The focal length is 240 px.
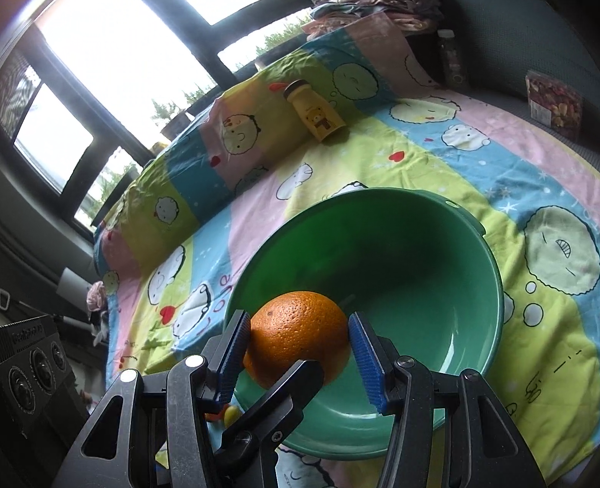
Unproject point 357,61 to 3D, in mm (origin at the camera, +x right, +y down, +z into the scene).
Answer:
(137, -440, 431)

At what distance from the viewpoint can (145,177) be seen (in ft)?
1.76

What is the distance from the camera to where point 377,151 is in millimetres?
349

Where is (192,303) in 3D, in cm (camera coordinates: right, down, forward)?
(-18.0, 9.8, 35.5)

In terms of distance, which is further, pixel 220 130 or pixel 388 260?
pixel 220 130

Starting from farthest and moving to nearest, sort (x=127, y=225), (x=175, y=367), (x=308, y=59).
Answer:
(x=127, y=225), (x=308, y=59), (x=175, y=367)

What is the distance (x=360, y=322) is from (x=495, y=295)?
0.09 meters

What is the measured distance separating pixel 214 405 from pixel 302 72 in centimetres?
58.4

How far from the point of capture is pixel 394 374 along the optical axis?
70 mm

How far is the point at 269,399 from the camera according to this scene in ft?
0.25

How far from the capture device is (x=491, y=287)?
0.11 meters

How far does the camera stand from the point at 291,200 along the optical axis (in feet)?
1.17

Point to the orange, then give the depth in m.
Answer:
(297, 331), 0.107 m

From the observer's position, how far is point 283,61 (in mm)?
452

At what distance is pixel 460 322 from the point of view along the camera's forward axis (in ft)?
0.48

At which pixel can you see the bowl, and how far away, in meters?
[435,269], 0.179 meters

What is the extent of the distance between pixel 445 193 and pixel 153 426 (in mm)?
320

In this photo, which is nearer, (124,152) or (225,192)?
(225,192)

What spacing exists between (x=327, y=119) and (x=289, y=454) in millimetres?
498
